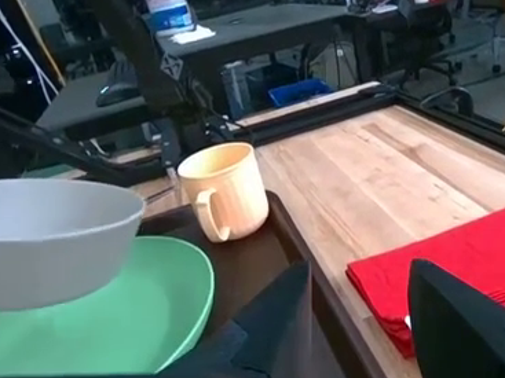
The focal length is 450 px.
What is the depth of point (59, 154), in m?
0.69
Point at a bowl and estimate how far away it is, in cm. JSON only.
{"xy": [33, 226], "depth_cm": 39.0}
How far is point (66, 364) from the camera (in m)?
0.38
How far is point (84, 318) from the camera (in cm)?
43.6
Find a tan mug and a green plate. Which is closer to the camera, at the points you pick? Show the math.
Tan mug: at (219, 175), depth ≈ 46.0 cm
Green plate: at (119, 331), depth ≈ 40.7 cm
Compare the depths: 40.7 < 46.0
Closer: green plate
